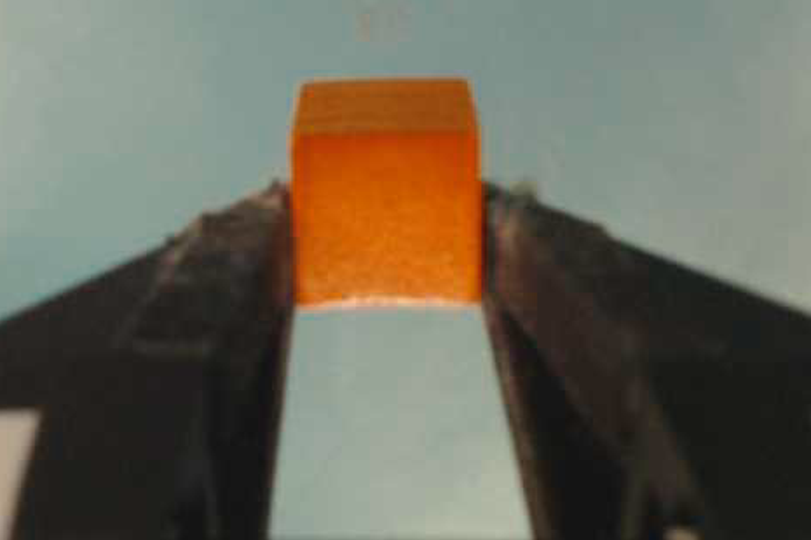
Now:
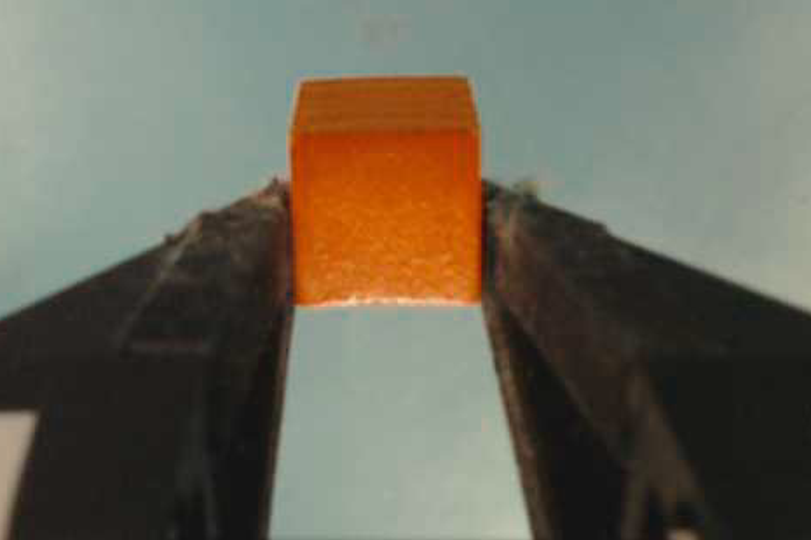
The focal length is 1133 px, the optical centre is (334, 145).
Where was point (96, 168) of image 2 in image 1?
[55, 167]
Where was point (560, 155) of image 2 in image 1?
[579, 162]
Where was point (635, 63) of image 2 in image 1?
[668, 60]
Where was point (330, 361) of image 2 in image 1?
[317, 382]
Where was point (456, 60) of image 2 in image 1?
[462, 53]
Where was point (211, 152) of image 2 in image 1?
[184, 152]
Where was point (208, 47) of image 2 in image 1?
[180, 35]
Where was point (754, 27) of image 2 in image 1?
[806, 20]
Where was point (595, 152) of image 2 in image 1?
[619, 159]
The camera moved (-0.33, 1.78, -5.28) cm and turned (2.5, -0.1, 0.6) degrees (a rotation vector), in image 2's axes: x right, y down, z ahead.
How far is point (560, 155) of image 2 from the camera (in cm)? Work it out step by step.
In image 1: (579, 162)
Lens distortion: small
Without the rotation = (579, 162) rotated by (-2.5, 0.1, -0.6) degrees = (582, 209)
Parallax in y = 209 − 155 = 54 px
Pixels from centre = 209 − 145 = 64 px
Depth = (focal length × move down − pixels from centre × move ahead) ÷ parallax = (1133 × 1.78 − 64 × (-5.28)) ÷ 54 = (2016.74 − (-337.92)) ÷ 54 = 2354.66 ÷ 54 = 43.6 cm
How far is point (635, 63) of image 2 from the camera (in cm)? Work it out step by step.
In image 1: (668, 60)
Lens distortion: small
Without the rotation = (668, 60) rotated by (-2.5, 0.1, -0.6) degrees = (669, 106)
Parallax in y = 106 − 63 = 43 px
Pixels from centre = 106 − 145 = -39 px
Depth = (focal length × move down − pixels from centre × move ahead) ÷ parallax = (1133 × 1.78 − (-39) × (-5.28)) ÷ 43 = (2016.74 − 205.92) ÷ 43 = 1810.82 ÷ 43 = 42.1 cm
